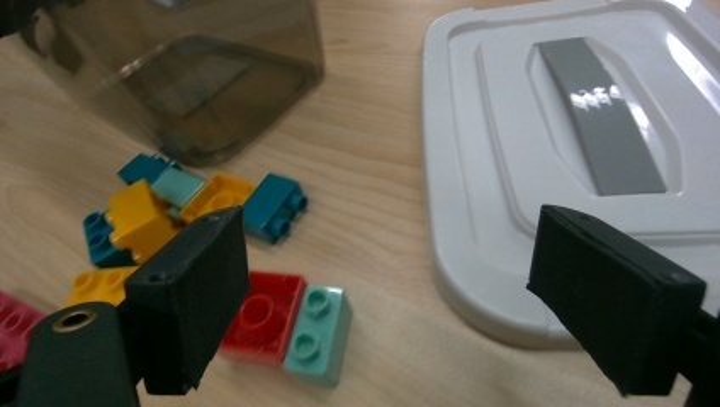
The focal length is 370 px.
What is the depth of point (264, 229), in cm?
17.4
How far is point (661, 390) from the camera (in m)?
0.06
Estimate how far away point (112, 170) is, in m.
0.25
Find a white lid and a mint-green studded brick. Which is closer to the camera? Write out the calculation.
White lid: pixel (506, 165), depth ~ 17.6 cm
Mint-green studded brick: pixel (175, 185), depth ~ 20.1 cm
Compare the depths: 17.6 < 20.1
Closer: white lid
